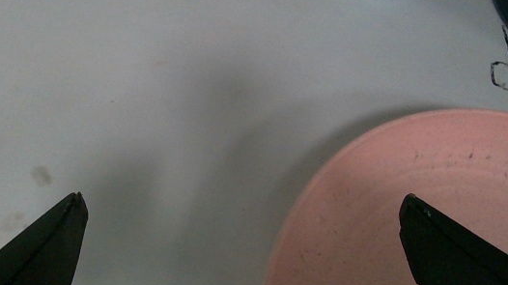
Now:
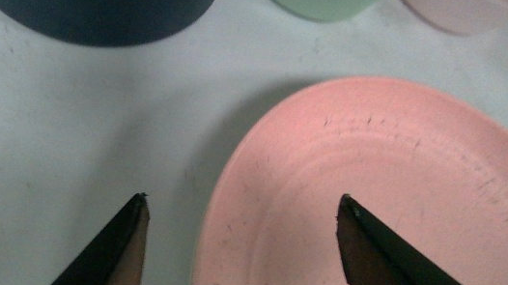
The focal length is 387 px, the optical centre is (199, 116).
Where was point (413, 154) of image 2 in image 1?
out of view
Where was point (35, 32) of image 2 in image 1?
out of view
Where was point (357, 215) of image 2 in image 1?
on the gripper
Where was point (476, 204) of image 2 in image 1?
out of view
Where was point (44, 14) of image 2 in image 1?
out of view
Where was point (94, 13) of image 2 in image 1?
out of view
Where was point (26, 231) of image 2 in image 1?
out of view
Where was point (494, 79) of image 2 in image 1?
out of view
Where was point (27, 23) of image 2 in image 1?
out of view
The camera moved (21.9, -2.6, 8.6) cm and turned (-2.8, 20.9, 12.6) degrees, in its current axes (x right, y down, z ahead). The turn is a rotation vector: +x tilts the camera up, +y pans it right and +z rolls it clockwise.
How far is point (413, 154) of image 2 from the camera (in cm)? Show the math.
In image 1: out of view, so can't triangulate
Depth by eye ~ 22.2 cm
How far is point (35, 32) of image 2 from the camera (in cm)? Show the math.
In image 1: out of view, so can't triangulate
Depth by eye ~ 21.4 cm
